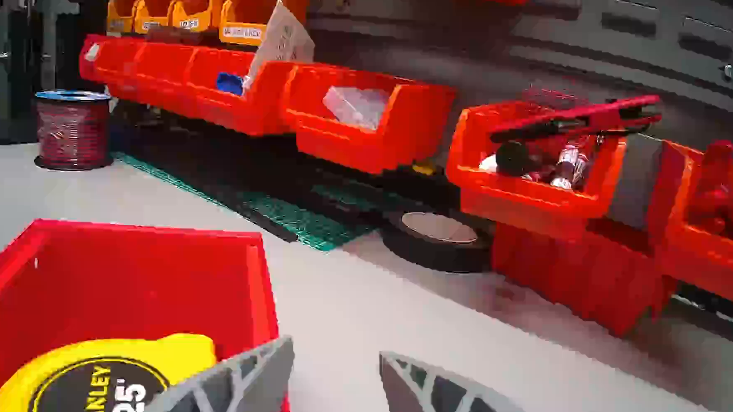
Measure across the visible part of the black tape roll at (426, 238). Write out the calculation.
True span ≈ 10.8 cm
Edges: (381, 227), (489, 254)
Span in pixels = √((489 - 381)² + (254 - 227)²) = 111 px
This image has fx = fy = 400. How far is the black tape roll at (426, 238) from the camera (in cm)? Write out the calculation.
Distance from the camera = focal length × true span / span in pixels = 400 × 10.8 / 111 = 38.9 cm
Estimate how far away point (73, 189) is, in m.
0.408
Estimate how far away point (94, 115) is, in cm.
46.0
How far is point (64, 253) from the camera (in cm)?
16.7
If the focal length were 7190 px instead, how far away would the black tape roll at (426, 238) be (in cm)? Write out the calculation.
Distance from the camera = focal length × true span / span in pixels = 7190 × 10.8 / 111 = 699.6 cm
